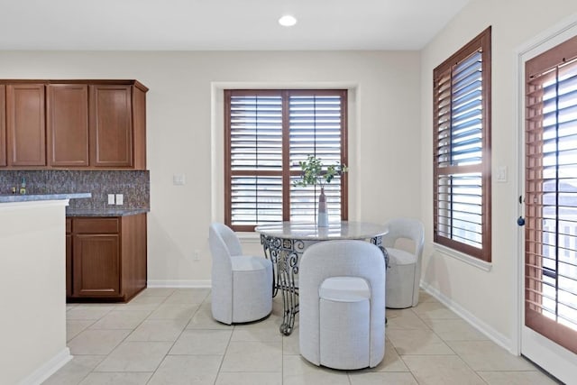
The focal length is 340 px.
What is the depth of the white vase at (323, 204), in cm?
326.2
